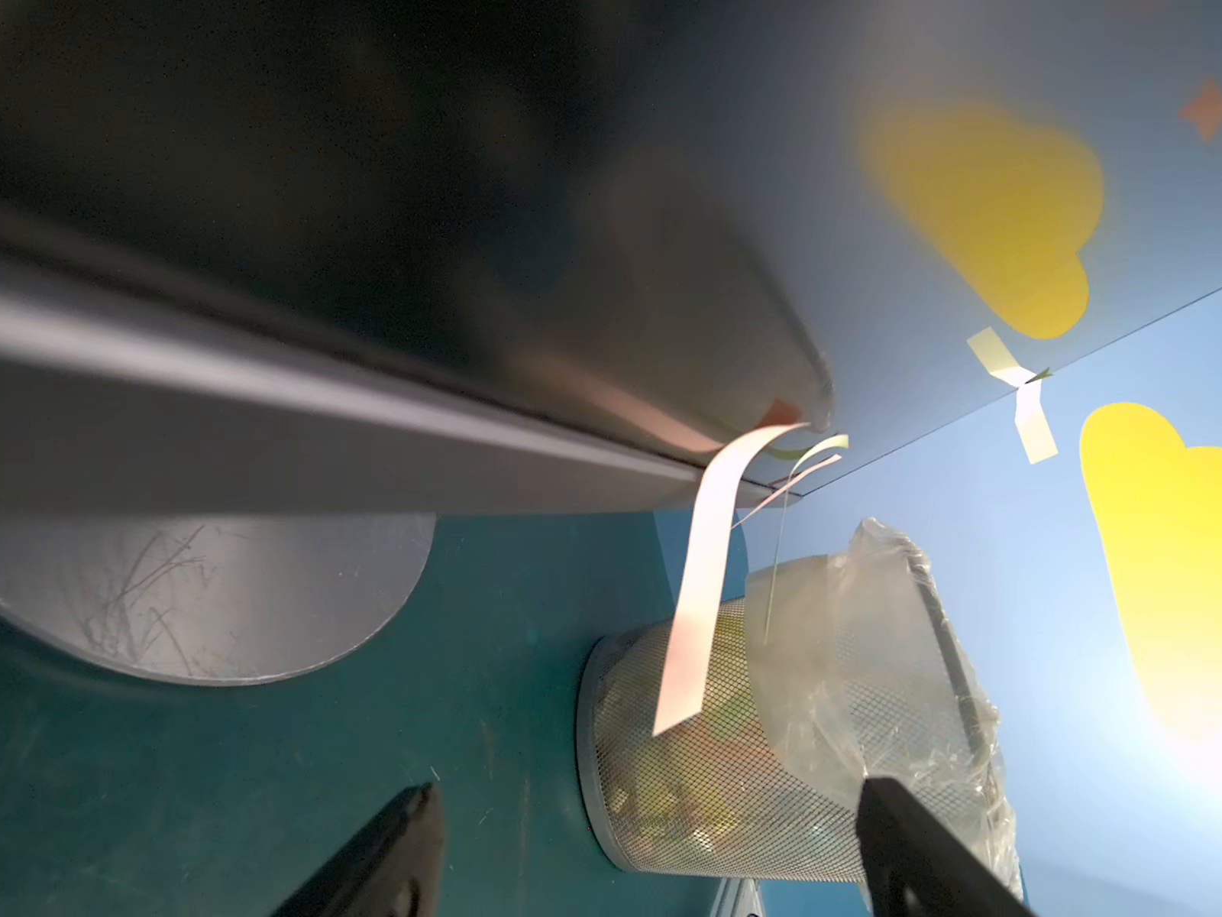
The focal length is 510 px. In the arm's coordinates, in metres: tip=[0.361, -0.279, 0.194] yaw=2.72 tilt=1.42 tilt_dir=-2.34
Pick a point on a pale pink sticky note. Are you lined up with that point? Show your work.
Pale pink sticky note: at (697, 587)
Spot straight below the gripper: (104, 848)
Offset right in the image ~ -0.004 m
Offset up in the image ~ 0.032 m
Image right, in the arm's axes = (cos(yaw), sin(yaw)) = (cos(2.72), sin(2.72)) = (-0.912, 0.409)
Image up, in the arm's axes = (-sin(yaw), cos(yaw)) = (-0.409, -0.912)
Move = offset right * image right + offset up * image up = -0.004 * (-0.912, 0.409) + 0.032 * (-0.409, -0.912) = (-0.009, -0.031) m
Target = tip + move = (0.361, -0.279) + (-0.009, -0.031) = (0.352, -0.310) m
Distance to move = sqrt((-0.009)**2 + (-0.031)**2) = 0.032 m
Lined up (within 0.02 m)? 0.032 >= 0.02, so no
